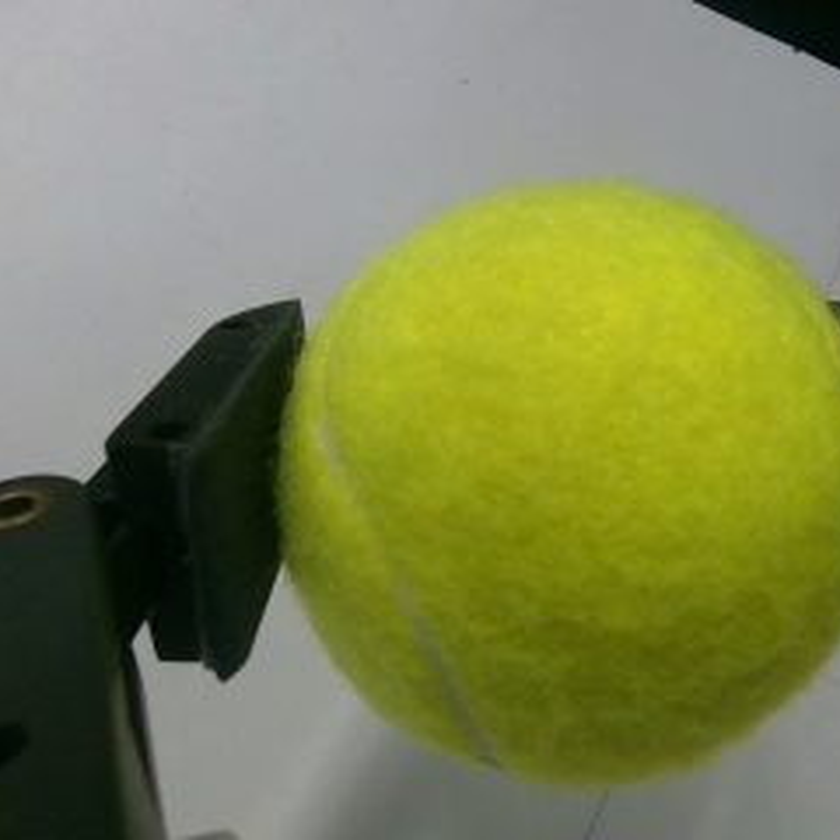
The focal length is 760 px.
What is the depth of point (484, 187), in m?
0.255
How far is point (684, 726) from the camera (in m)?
0.078
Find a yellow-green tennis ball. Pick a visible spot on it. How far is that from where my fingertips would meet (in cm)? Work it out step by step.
Where the fingertips would meet: at (543, 386), depth ≈ 10.8 cm
Yellow-green tennis ball: at (579, 463), depth ≈ 7.3 cm
Ahead = object depth - fingertip depth = 7.3 - 10.8 = -3.5 cm
Right of the fingertips ≈ 0.2 cm
Down from the fingertips ≈ 0.9 cm
Distance = √(ahead² + right² + down²) = √((-3.5)² + 0.2² + 0.9²) = 3.6 cm
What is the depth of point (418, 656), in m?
0.079
